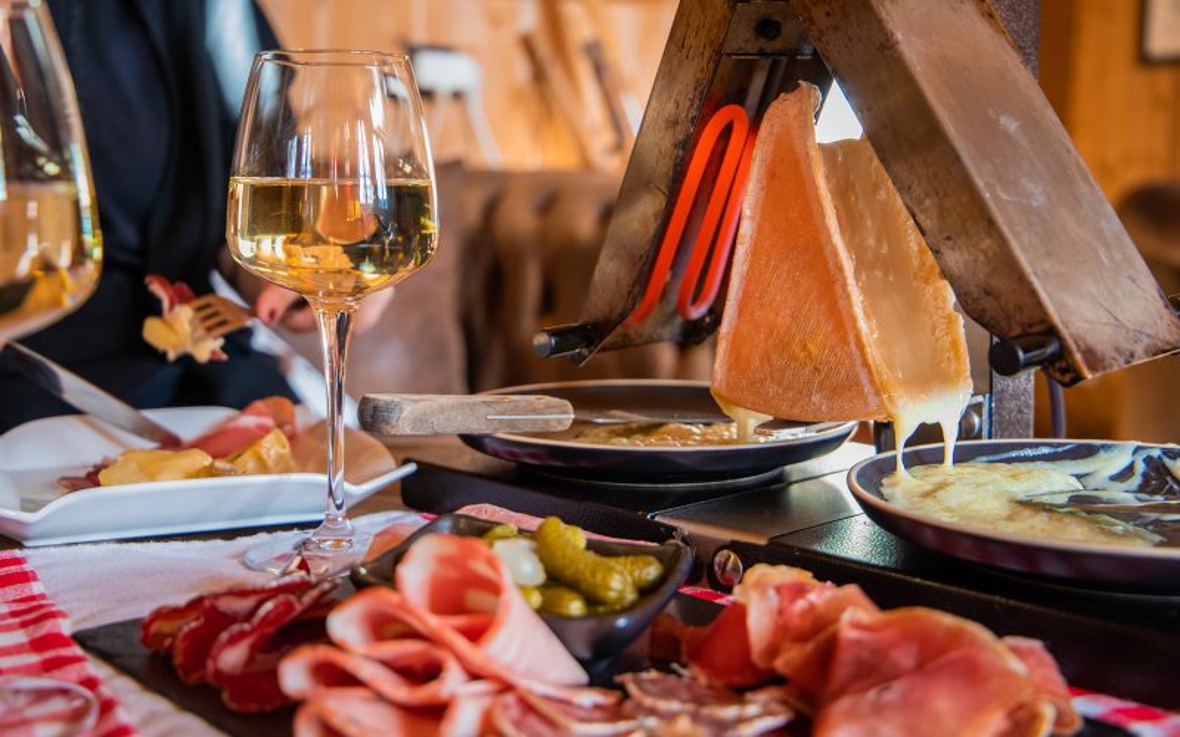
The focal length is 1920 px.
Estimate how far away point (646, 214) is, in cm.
91.9
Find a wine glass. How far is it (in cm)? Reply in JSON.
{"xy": [332, 210], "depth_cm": 79.5}
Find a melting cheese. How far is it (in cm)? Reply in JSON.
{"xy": [837, 291], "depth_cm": 79.2}
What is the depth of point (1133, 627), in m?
0.659
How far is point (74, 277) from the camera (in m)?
0.642
